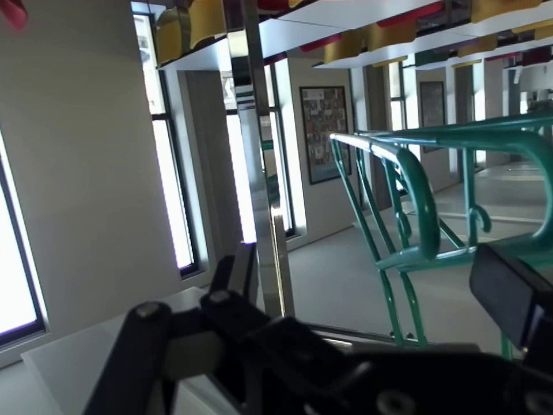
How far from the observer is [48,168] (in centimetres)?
307.9

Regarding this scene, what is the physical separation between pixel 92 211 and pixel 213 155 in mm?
1261

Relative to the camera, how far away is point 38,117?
3.000 m

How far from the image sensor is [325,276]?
427.6cm

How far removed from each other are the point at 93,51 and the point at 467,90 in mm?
6392

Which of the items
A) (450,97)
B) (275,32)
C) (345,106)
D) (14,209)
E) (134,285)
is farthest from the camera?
(450,97)

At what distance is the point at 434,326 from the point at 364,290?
93.5 centimetres

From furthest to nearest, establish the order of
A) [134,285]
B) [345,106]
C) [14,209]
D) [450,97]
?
[450,97] → [345,106] → [134,285] → [14,209]

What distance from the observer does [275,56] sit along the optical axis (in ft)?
11.513

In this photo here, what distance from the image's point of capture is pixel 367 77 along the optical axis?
547.9 centimetres

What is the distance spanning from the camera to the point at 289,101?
4.765m

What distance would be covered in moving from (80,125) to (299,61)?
2664 millimetres

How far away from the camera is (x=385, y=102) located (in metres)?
5.791

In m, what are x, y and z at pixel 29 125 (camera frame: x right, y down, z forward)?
(-1.832, -0.610, 2.969)

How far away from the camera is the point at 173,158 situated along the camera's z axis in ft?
13.292

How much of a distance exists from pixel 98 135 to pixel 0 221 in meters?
0.990

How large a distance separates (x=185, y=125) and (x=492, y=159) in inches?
236.83

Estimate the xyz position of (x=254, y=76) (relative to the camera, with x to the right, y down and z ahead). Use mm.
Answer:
(-21, -131, 396)

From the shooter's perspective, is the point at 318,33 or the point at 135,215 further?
the point at 135,215

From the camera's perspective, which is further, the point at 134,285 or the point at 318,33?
the point at 134,285

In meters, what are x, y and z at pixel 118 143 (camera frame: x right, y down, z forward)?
(-1.344, -0.544, 3.398)

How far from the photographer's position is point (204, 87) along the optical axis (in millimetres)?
3878

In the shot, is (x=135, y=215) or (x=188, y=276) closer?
(x=135, y=215)
